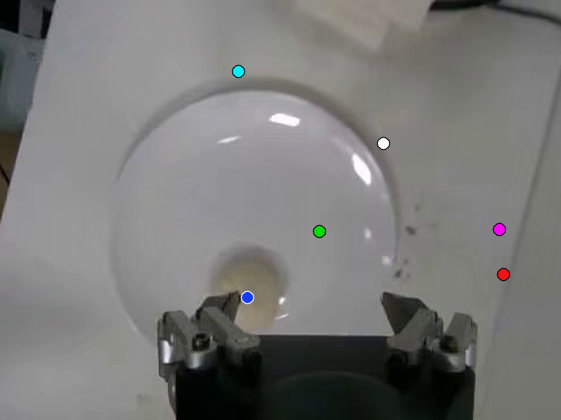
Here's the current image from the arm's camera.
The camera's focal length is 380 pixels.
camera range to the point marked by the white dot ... 44.7 cm
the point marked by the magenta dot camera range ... 47.3 cm
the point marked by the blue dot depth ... 42.9 cm
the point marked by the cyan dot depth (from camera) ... 42.1 cm
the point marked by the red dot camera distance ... 47.8 cm
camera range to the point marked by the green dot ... 43.9 cm
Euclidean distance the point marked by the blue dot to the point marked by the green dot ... 11.3 cm
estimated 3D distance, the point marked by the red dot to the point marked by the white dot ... 23.8 cm
